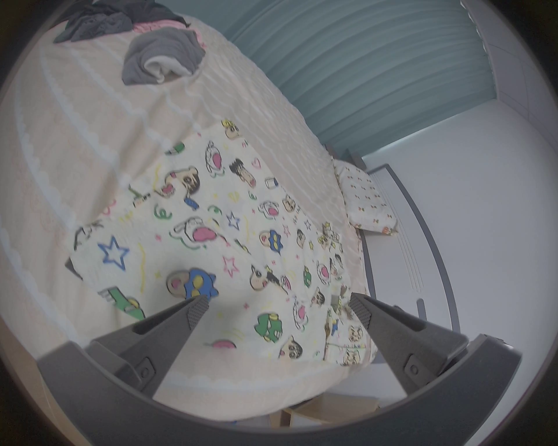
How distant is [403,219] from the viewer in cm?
84.6

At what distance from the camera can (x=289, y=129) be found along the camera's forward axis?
2.020ft

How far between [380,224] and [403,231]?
0.612 feet

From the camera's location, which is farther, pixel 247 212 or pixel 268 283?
pixel 247 212

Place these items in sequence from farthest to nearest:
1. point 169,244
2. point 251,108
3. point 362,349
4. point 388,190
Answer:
point 388,190, point 251,108, point 362,349, point 169,244

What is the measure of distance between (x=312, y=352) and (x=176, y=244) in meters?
0.274

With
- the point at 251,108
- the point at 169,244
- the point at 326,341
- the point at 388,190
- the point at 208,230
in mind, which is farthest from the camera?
the point at 388,190

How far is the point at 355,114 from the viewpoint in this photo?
3.785ft

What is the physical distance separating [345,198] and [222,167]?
33.18 inches

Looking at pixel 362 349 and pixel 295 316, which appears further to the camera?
pixel 362 349

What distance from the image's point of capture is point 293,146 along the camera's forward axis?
553 millimetres

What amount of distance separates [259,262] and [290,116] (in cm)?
83.9

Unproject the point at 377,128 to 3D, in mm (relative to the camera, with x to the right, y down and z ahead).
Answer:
(1019, -972, 1212)

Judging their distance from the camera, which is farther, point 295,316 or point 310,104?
point 310,104

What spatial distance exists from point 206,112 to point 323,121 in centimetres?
140.7

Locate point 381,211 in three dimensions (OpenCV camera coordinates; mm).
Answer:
(667, -77, 855)

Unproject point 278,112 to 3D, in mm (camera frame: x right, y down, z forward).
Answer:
(3, -520, 611)

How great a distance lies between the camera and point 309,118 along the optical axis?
1.252 m

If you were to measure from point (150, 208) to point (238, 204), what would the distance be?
131mm

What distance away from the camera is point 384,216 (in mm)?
835

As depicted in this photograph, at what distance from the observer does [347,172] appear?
1045 mm

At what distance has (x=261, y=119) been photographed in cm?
42.7

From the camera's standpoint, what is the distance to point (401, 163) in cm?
108.1
